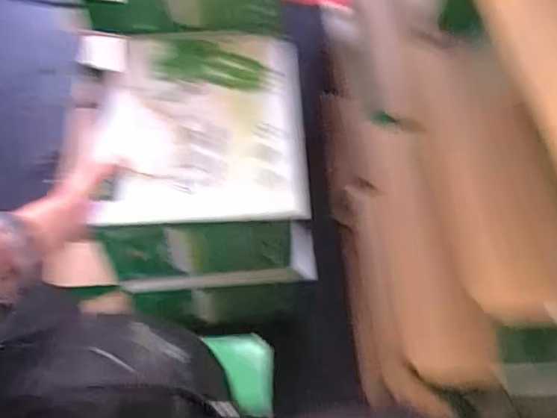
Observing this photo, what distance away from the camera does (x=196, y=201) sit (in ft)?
2.14

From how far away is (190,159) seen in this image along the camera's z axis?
0.70 meters

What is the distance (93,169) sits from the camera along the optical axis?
2.196ft

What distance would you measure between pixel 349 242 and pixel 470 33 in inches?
15.07

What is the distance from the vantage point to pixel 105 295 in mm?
741

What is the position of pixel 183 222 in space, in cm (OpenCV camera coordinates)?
(-11.5, 1.6, 63.8)

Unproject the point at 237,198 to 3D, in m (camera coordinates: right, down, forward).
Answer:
(-0.050, -0.012, 0.648)

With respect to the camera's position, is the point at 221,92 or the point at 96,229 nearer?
the point at 96,229

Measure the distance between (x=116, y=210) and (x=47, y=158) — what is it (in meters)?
0.51

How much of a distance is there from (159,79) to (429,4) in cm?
39.7

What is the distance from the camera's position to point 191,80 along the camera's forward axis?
78.3 cm

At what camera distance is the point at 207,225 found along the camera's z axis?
2.121 feet

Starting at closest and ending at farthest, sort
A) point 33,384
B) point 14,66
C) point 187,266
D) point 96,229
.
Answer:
point 33,384 → point 96,229 → point 187,266 → point 14,66

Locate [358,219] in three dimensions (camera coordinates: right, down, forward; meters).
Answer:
(0.135, 0.018, 0.888)

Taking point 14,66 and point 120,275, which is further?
point 14,66

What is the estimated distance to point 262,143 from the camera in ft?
2.33

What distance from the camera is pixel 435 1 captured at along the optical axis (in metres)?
0.66

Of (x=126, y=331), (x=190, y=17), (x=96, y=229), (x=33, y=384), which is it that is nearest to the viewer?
(x=33, y=384)

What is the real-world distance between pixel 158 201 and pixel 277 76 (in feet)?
0.93

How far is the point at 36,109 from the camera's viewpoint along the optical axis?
3.769 feet

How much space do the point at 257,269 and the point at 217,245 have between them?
8.5cm

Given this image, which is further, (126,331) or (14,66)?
(14,66)

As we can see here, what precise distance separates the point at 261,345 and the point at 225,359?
1.62 inches
